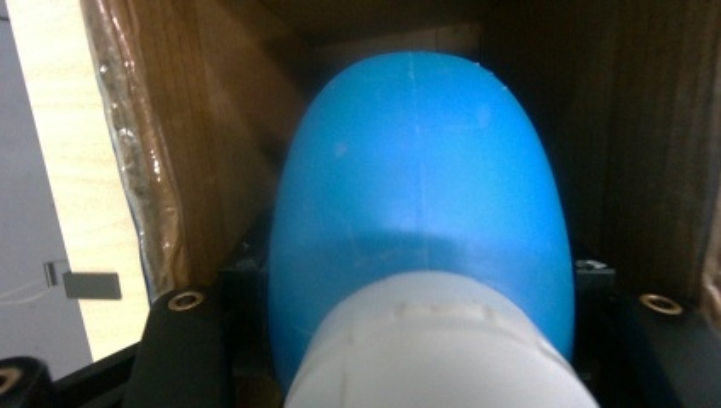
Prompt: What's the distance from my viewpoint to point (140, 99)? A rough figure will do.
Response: about 62 mm

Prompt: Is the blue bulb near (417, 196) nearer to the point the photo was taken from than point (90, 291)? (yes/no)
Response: yes

